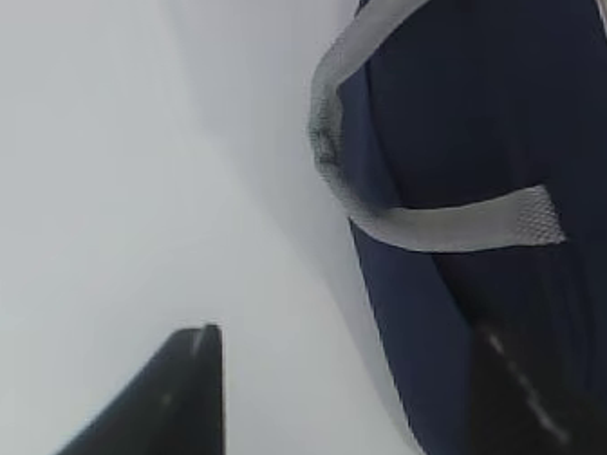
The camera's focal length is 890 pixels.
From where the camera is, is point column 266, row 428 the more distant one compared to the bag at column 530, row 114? yes
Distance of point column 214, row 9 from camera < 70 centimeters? yes
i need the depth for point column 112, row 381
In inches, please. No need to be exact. 18 inches
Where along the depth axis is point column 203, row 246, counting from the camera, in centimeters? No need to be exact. 49 centimeters
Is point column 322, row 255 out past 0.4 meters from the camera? yes
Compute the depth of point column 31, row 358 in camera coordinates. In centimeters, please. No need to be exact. 47 centimeters
